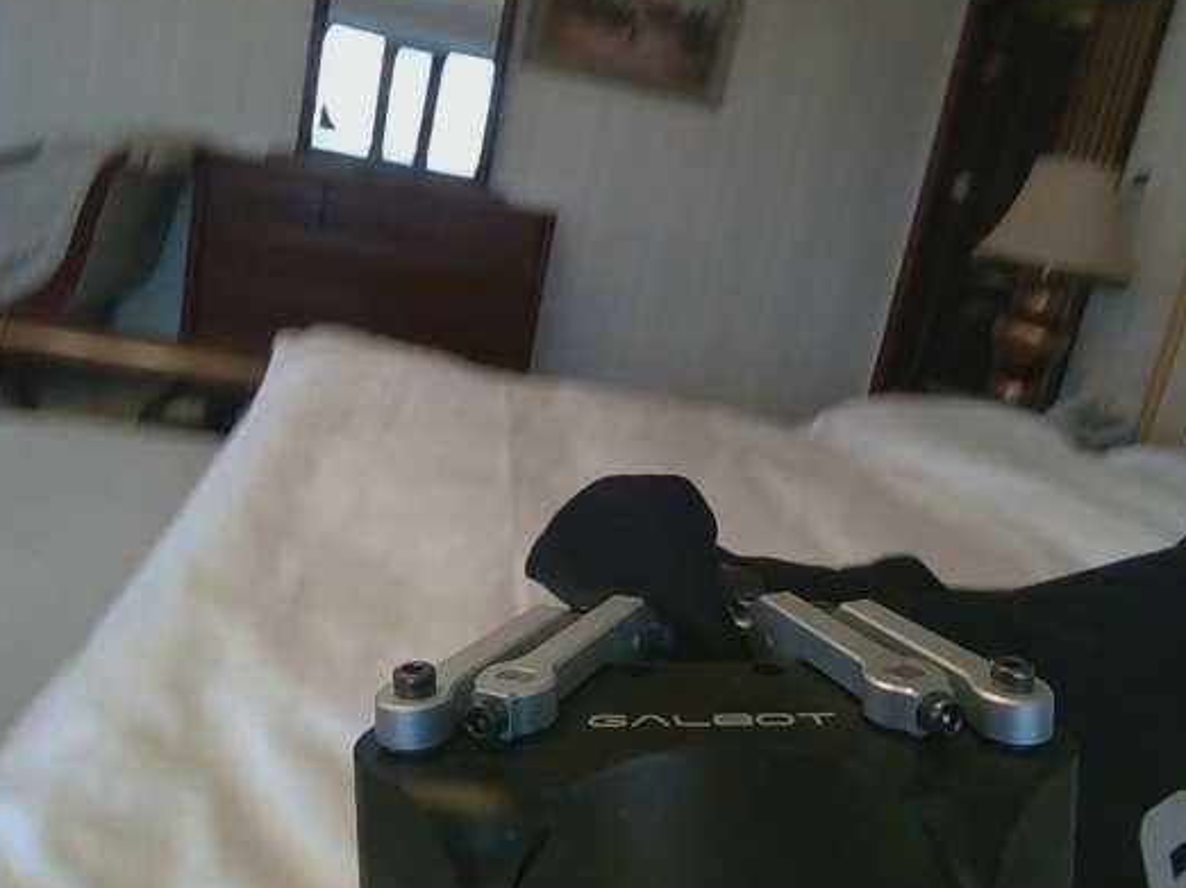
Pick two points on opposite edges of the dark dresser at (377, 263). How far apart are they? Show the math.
Physical size ≈ 112.9 cm
Endpoints: (191, 246), (544, 279)
Size in pixels = √((544 − 191)² + (279 − 246)²) = 355 px
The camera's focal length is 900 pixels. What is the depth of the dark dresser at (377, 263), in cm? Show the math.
Depth = focal length × physical size / size in pixels = 900 × 112.9 / 355 = 286.2 cm
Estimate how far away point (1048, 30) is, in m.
3.27
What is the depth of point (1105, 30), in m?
2.77
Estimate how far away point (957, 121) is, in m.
3.58
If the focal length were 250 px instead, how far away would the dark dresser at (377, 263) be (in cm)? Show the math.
Depth = focal length × physical size / size in pixels = 250 × 112.9 / 355 = 79.5 cm
